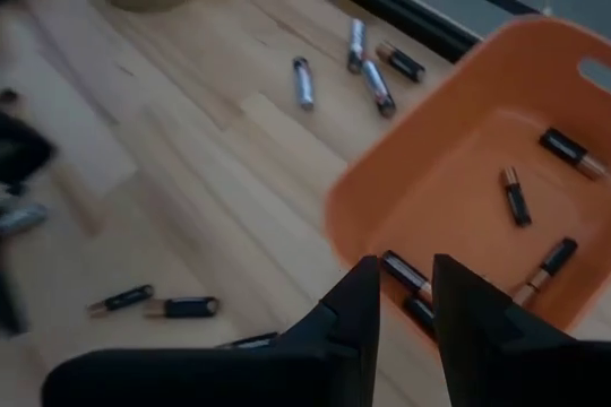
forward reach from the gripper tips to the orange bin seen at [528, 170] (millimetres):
171
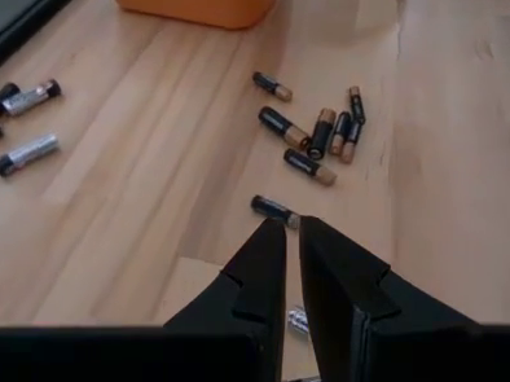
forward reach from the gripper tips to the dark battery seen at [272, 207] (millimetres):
169
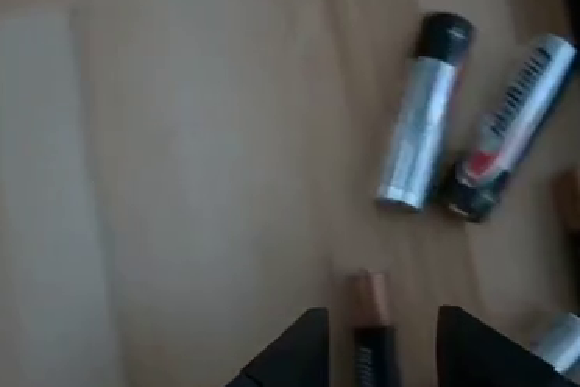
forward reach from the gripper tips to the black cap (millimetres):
36
